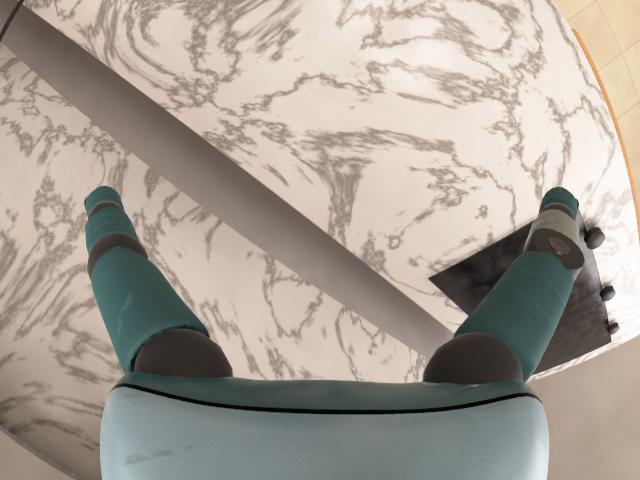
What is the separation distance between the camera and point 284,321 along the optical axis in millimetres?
692

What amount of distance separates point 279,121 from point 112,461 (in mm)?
541

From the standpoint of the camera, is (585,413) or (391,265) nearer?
(391,265)

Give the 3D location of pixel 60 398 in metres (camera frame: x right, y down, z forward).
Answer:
(-0.419, 0.256, 0.306)

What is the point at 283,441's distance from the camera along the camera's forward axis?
2.8 cm

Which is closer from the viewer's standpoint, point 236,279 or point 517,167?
point 517,167

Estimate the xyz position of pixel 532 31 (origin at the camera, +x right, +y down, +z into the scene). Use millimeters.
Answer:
(323, -317, 295)

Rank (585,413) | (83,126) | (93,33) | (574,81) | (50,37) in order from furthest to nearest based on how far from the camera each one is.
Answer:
(585,413) > (50,37) > (83,126) > (93,33) > (574,81)

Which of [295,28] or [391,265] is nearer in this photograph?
[295,28]

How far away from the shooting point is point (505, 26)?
0.31 meters

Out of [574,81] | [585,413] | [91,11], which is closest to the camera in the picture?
[574,81]

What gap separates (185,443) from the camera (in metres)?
0.03

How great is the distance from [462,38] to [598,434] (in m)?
2.33

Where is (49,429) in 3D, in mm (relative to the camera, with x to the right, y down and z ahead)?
(-428, 300, 265)

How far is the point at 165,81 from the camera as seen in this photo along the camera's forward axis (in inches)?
18.80

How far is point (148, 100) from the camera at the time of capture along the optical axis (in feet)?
2.96

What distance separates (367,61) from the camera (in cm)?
40.4

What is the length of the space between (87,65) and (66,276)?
0.92 metres

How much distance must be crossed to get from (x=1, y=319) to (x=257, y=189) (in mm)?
900

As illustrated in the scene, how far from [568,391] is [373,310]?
1764mm

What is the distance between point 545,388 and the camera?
158.9cm

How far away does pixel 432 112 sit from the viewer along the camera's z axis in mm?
438

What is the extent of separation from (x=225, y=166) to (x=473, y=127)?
0.84 m
